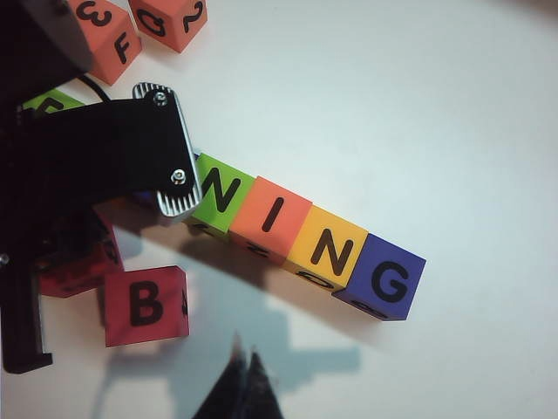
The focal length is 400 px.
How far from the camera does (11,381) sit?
30.4 cm

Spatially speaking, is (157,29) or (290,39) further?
(290,39)

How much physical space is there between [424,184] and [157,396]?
30.0 cm

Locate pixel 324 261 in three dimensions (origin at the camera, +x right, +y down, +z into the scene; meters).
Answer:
(0.031, 0.041, 0.305)

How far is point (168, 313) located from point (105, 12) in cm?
25.9

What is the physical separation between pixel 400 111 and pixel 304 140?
0.106 meters

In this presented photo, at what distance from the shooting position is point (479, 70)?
429mm

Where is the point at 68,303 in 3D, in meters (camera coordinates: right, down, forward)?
(-0.175, 0.077, 0.324)

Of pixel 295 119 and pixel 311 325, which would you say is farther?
pixel 295 119

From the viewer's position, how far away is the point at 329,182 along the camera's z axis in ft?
1.235

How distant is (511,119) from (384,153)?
0.481ft

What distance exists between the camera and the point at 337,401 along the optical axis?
1.067 feet

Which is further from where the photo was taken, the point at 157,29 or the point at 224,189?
the point at 157,29

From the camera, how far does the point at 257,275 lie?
346 mm

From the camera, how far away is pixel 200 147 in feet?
1.218

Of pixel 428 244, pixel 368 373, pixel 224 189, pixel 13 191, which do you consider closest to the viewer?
pixel 13 191

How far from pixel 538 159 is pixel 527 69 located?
0.106 metres

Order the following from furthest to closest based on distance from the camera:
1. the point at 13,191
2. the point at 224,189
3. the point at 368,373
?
the point at 368,373 > the point at 224,189 > the point at 13,191

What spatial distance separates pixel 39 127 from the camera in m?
0.191

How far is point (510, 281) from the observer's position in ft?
1.210

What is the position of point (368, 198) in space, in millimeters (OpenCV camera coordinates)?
(80, -9, 376)

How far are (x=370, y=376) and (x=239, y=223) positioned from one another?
170 millimetres

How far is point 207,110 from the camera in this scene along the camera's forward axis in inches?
15.07
